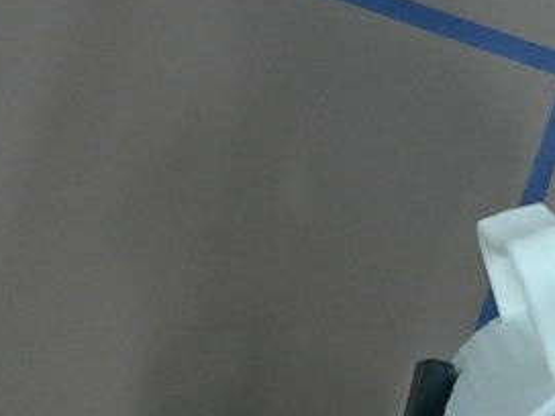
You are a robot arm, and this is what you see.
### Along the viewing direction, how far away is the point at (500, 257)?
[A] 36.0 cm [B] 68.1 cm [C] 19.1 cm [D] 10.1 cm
C

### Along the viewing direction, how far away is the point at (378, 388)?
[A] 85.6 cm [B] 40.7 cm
B

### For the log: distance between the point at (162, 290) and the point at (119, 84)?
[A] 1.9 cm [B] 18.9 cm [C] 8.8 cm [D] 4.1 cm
C

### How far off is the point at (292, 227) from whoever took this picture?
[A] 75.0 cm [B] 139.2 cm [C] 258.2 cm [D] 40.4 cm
D

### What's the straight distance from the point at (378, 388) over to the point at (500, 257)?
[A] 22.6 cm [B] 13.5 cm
A

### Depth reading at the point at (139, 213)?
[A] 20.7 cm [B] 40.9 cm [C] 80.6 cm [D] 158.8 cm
B

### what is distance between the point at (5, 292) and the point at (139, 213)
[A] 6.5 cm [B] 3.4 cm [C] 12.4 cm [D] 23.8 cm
A

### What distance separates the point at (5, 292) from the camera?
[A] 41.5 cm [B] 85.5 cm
A

